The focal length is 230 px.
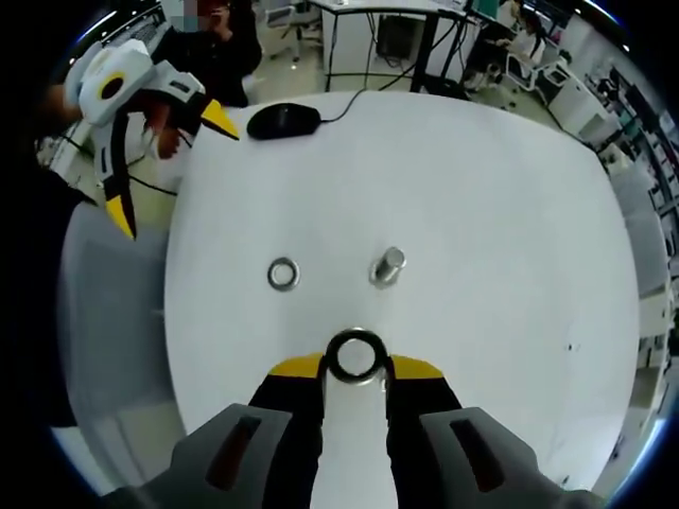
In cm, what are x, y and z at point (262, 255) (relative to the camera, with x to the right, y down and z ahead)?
(-9.3, -0.4, 23.5)

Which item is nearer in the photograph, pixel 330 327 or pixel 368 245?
pixel 330 327

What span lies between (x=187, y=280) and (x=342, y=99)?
35.1 centimetres

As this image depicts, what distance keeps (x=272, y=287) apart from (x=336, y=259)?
0.075 metres

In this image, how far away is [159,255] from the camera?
236 mm

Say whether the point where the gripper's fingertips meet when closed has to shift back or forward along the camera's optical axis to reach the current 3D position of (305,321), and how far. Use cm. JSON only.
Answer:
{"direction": "forward", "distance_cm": 9.2}

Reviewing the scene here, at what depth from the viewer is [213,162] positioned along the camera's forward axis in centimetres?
27.1

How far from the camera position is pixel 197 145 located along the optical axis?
0.931ft

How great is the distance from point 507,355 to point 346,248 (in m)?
0.237

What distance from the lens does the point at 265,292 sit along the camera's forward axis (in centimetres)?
22.5

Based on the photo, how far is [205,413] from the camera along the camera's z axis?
185mm

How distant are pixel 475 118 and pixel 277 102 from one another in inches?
13.85

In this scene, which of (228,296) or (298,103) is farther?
(298,103)

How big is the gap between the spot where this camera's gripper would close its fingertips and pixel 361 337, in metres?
0.016

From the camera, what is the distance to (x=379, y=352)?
0.407ft

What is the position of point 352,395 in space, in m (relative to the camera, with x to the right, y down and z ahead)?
(0.006, 0.138, 0.198)

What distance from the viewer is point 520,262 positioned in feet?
0.767

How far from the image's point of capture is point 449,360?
8.12 inches

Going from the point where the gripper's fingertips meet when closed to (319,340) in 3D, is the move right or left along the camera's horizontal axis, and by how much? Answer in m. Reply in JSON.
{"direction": "left", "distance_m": 0.031}

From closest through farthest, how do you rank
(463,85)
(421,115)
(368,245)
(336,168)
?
(368,245) < (336,168) < (421,115) < (463,85)

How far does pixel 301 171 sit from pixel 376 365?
0.234 metres

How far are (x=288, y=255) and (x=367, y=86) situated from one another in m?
1.697

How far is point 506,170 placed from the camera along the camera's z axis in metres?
0.272

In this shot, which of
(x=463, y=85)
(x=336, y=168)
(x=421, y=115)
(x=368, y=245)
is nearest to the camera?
(x=368, y=245)

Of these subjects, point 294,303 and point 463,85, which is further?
point 463,85

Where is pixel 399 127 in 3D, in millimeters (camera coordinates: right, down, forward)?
(77, -191, 284)

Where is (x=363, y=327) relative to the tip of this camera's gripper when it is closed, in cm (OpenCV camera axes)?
(1.2, 0.7, 9.1)
